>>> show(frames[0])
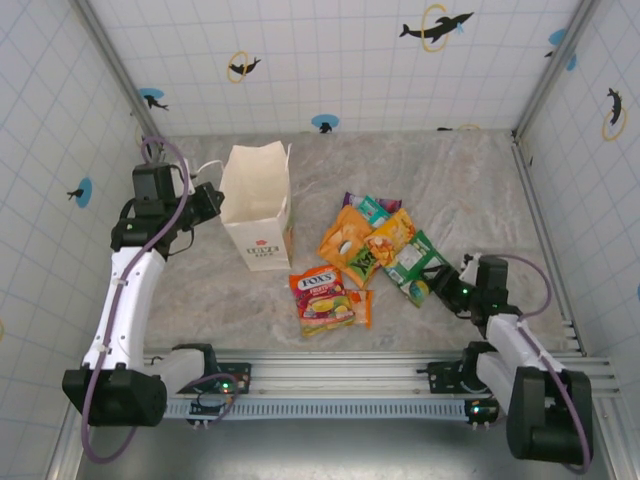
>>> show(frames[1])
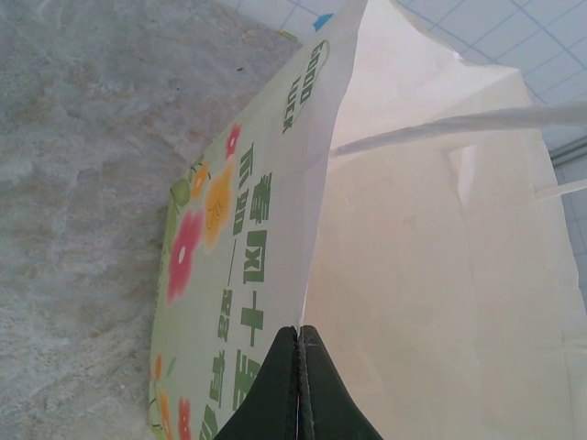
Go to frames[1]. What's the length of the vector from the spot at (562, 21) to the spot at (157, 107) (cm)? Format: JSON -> {"answer_cm": 58.8}
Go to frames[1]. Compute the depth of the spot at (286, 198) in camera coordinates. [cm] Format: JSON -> {"answer_cm": 8.3}
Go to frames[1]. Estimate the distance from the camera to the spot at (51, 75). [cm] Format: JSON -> {"answer_cm": 34.0}
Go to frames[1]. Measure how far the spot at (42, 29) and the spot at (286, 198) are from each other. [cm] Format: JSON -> {"answer_cm": 40.4}
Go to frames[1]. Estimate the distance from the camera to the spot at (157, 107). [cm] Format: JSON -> {"answer_cm": 38.5}
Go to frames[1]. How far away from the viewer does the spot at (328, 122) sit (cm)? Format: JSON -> {"answer_cm": 7.5}
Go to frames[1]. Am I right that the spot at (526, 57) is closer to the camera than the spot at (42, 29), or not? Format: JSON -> {"answer": false}
